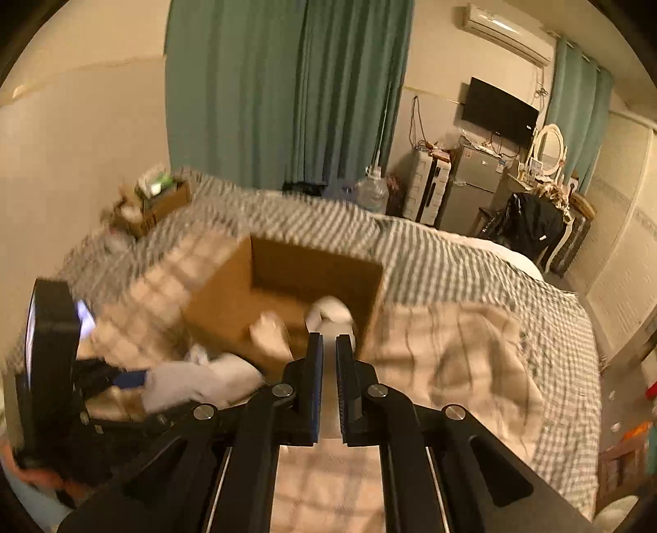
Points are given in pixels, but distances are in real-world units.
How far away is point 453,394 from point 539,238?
4.275ft

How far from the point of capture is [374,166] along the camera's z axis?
219.7cm

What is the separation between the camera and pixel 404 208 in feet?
6.51

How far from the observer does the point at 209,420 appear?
0.206 feet

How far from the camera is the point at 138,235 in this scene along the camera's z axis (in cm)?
51.7

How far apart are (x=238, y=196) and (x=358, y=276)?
402 millimetres

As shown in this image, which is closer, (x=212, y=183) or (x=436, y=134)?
(x=212, y=183)

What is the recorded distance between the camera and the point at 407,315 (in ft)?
1.26

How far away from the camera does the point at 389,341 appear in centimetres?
35.4

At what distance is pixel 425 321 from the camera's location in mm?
364

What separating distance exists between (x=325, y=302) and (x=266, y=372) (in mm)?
124

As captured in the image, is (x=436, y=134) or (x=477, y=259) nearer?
(x=477, y=259)

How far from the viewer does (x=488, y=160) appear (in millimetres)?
1550

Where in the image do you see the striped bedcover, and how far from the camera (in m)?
[430,262], 0.473 m

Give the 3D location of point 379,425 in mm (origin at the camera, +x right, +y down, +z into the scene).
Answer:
(16, 47, 67)

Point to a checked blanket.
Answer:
[451,361]

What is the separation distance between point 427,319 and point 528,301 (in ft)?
1.03

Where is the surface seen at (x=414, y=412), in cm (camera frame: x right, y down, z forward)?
(2.7, 4.2, 6.7)

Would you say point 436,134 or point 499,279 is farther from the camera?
point 436,134
